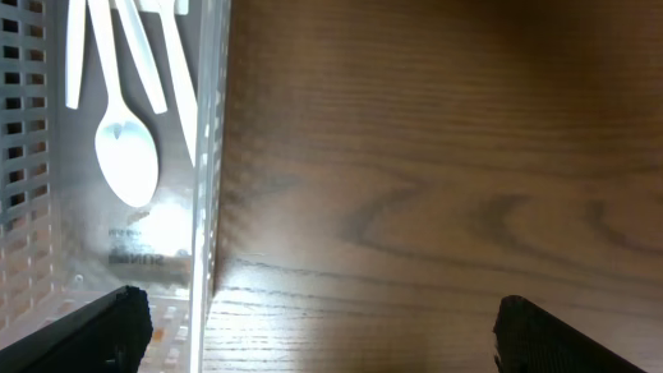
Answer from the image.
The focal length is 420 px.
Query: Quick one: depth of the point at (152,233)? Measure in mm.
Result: 274 mm from the camera.
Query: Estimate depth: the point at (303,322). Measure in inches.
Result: 11.9 in from the camera.
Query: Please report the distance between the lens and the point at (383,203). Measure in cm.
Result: Looks like 28.5 cm.
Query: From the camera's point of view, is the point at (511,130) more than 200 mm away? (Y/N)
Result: Y
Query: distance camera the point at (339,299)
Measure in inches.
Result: Estimated at 11.8 in.
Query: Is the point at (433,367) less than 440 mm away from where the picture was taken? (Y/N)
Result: Y
